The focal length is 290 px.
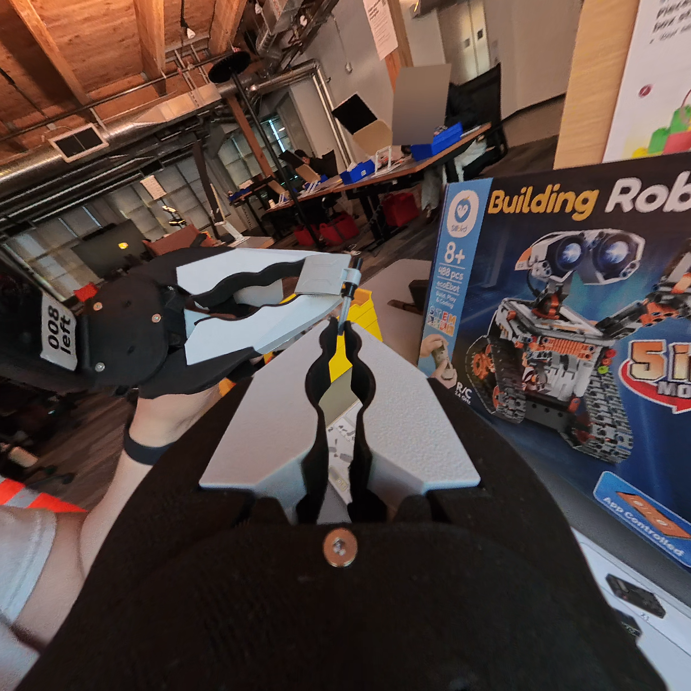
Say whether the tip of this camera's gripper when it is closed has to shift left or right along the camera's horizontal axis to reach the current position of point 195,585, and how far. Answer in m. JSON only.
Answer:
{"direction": "left", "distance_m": 0.022}

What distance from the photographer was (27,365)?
0.138m

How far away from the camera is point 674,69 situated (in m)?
0.198

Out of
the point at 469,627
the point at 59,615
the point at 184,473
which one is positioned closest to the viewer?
the point at 469,627

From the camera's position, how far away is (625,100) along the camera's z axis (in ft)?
0.729

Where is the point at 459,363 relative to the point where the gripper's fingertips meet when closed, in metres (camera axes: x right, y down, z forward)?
(0.128, 0.033, 0.167)

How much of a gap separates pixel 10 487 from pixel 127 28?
234.13 inches

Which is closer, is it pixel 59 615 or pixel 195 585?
pixel 195 585

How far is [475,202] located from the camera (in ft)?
0.923

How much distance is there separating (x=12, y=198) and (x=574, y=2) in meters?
9.610

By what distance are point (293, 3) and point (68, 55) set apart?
10.088ft

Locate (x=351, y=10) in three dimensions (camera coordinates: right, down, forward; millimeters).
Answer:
(93, -5555, 4809)

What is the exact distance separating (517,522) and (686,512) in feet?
0.666

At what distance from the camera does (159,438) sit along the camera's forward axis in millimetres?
243

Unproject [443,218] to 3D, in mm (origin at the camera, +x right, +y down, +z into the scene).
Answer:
(110, -143, 325)

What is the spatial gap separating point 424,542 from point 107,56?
22.734ft

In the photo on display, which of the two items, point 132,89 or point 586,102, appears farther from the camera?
point 132,89

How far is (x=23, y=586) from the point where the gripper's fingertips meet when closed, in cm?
36.2

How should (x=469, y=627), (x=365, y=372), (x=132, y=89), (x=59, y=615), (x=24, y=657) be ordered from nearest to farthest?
(x=469, y=627)
(x=365, y=372)
(x=24, y=657)
(x=59, y=615)
(x=132, y=89)

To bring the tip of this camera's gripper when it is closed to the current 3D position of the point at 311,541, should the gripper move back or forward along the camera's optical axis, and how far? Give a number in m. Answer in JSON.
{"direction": "back", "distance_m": 0.102}

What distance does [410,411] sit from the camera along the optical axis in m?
0.082

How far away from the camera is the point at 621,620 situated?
7.18 inches

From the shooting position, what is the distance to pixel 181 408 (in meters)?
0.225

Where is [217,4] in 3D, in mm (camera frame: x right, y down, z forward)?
(-1934, -5169, 4395)

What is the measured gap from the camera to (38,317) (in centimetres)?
14.4

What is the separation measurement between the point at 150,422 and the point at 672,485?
0.355m

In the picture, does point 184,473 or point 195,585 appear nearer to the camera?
point 195,585
